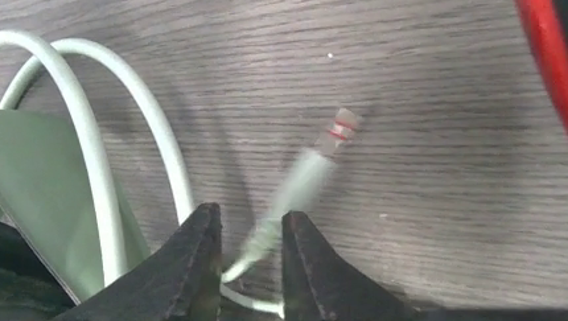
1. Quick one: depth of the spot at pixel column 341, row 296? Answer in inches.
3.5
2. Say how far the spot at pixel column 336, row 119 is from the spot at pixel column 566, row 144. Answer in inches.
2.4
3. Which sits closer to the camera, the spot at pixel column 336, row 119 or the spot at pixel column 256, row 284, in this frame?
spot at pixel column 336, row 119
4. The spot at pixel column 350, row 114 or the spot at pixel column 566, row 144, farther from camera?
spot at pixel column 350, row 114
5. Is the spot at pixel column 173, row 245 at a shallower depth than the spot at pixel column 289, row 74? (Y/N)
Y
6. The spot at pixel column 350, row 114 to the spot at pixel column 341, row 296, how far? Answer in inches.
3.4
